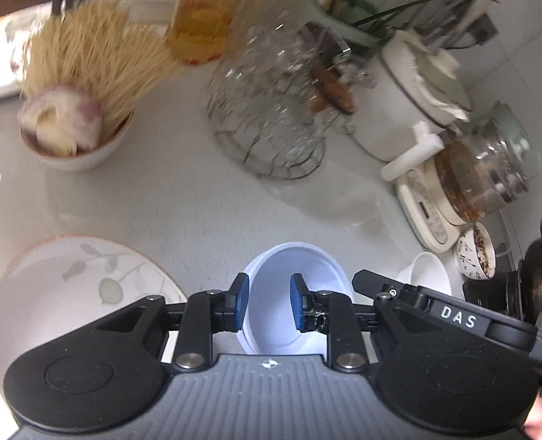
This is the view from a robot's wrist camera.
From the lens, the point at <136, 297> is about 19.3 centimetres away.
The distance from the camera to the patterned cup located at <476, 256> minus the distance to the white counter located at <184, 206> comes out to 12.7 centimetres.
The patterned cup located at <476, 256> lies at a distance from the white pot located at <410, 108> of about 29.5 centimetres.
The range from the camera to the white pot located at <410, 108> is 33.3 centimetres.
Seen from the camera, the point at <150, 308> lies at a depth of 8.4 centimetres.
